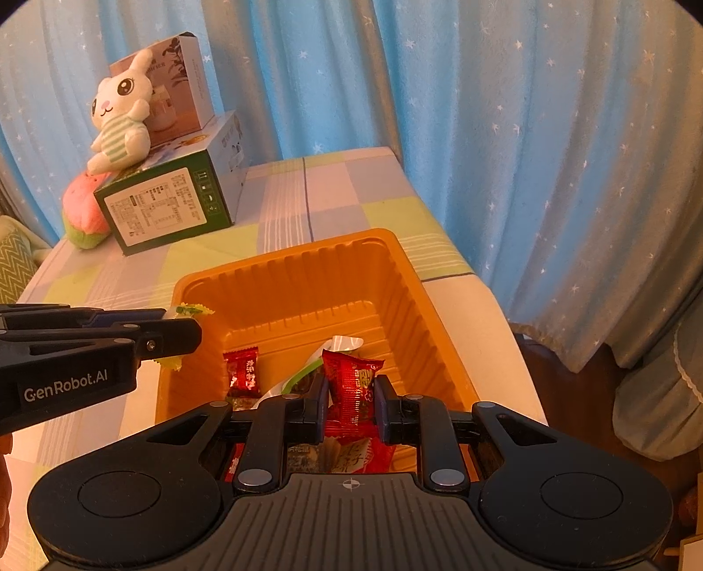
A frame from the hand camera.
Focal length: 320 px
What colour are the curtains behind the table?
Light blue and greyish beige
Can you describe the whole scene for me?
An orange plastic bin with several wrapped packets sits on a table with a checked cover, and a black gripper in front has a shiny red packet between its jaws. Another black device marked GenRobot.AI comes in from the left, near a small yellow and clear wrapper. Behind the bin, a plush toy with long ears sits by two stacked boxes in front of star-patterned curtains.
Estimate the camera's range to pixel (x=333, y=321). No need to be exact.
~321 mm
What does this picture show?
A black gripper holds a red packet over an orange bin of wrapped items on a table, while another gripper reaches in from the left.
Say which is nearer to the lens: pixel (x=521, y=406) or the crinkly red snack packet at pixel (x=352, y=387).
the crinkly red snack packet at pixel (x=352, y=387)
